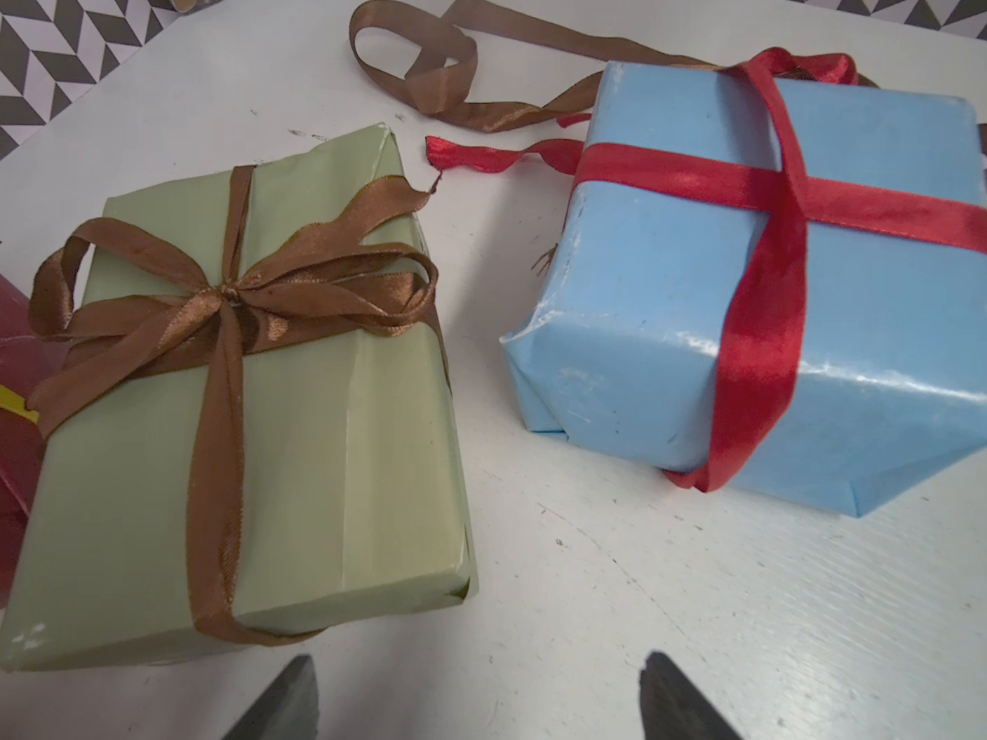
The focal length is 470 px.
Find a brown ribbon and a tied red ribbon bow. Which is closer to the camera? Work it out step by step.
Brown ribbon: at (318, 291), depth ≈ 15.6 cm
Tied red ribbon bow: at (767, 308), depth ≈ 13.2 cm
Depths: 13.2 < 15.6
Answer: tied red ribbon bow
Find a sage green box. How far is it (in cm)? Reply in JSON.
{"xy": [356, 522], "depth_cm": 13.4}
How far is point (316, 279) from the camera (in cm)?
16.3
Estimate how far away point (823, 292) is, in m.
0.135
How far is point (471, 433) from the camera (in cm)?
21.2
